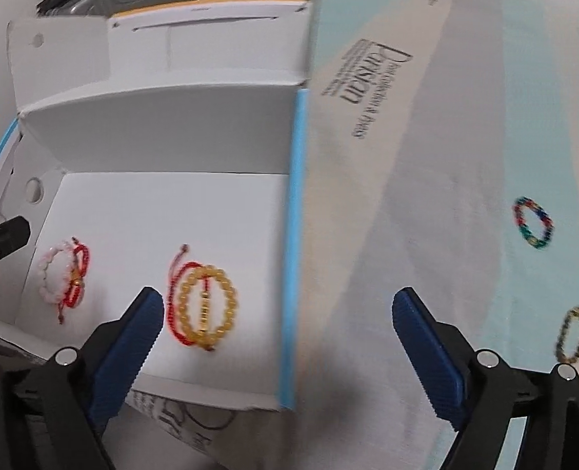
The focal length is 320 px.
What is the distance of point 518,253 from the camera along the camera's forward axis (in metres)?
0.284

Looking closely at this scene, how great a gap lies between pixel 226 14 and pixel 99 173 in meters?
0.296

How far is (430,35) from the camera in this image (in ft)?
1.630

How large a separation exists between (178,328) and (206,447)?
0.119 meters

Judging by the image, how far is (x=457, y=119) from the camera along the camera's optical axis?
379mm

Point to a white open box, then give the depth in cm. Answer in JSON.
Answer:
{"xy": [150, 116], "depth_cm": 26.8}

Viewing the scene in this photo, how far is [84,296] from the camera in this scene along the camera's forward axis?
0.920 ft

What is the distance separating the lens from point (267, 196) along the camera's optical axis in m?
0.326

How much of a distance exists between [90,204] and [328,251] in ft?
0.938

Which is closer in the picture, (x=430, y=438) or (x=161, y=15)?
(x=430, y=438)

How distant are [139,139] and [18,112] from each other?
0.560 ft

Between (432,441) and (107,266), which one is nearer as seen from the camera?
(432,441)

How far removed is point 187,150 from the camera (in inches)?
12.28

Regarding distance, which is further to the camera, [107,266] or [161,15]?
[161,15]

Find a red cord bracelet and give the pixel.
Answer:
(65, 277)

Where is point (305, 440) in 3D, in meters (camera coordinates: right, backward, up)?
(0.015, -0.227, -0.175)

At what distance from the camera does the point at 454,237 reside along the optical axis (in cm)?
29.7

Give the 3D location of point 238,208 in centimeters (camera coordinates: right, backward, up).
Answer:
(-5.3, -32.1, 2.7)

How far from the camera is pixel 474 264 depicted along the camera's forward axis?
0.927 feet
